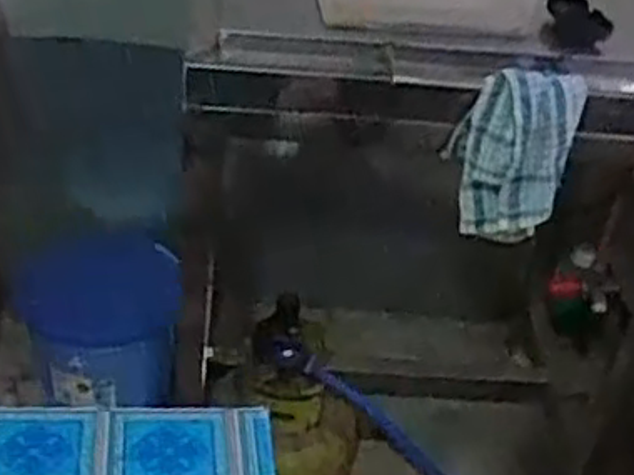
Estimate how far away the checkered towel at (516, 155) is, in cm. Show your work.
Edge pixels: (533, 70), (481, 239)
Real span ≈ 21.2 cm
Apparent span = sqrt((533 - 481)^2 + (239 - 70)^2) = 177 px
Focal length ≈ 990 px
Depth = focal length * real span / apparent span = 990 * 21.2 / 177 = 118.6 cm
